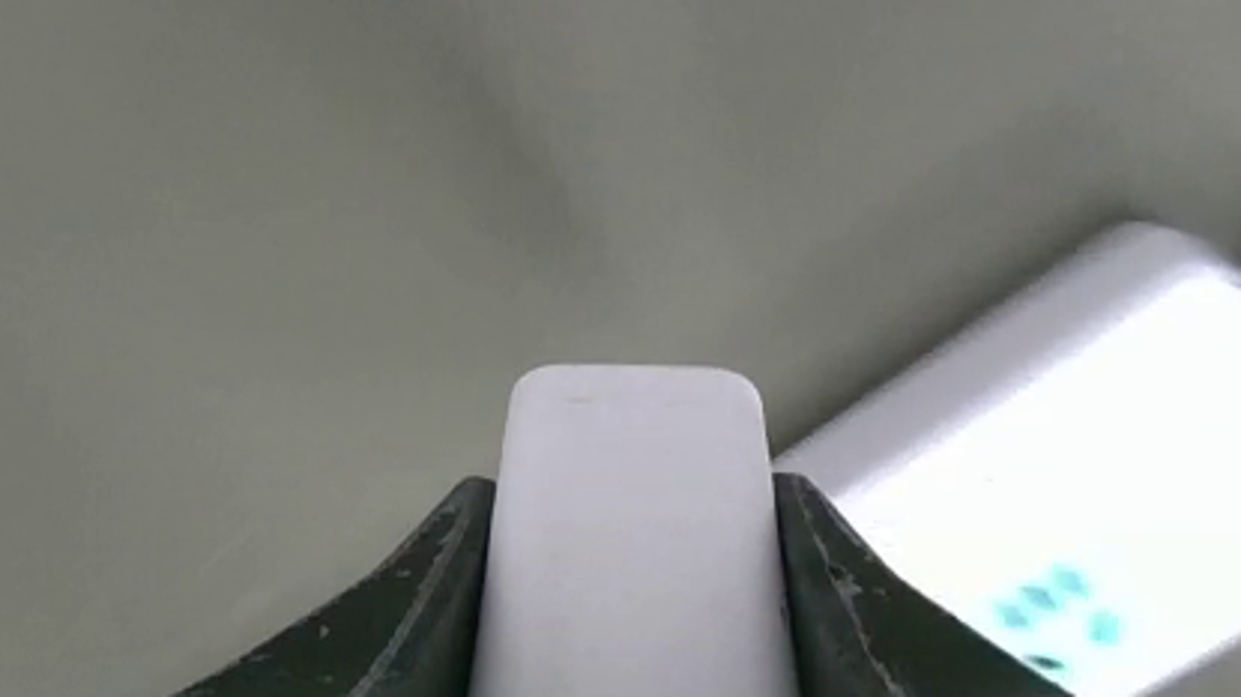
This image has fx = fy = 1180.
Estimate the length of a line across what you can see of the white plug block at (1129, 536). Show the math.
True size ≈ 8.4 cm
Edges: (983, 322), (1213, 658)
Size in pixels = √((1213 − 983)² + (658 − 322)²) = 407 px
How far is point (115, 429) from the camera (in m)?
0.226
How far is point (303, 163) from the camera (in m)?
0.210
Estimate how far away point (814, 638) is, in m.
0.101
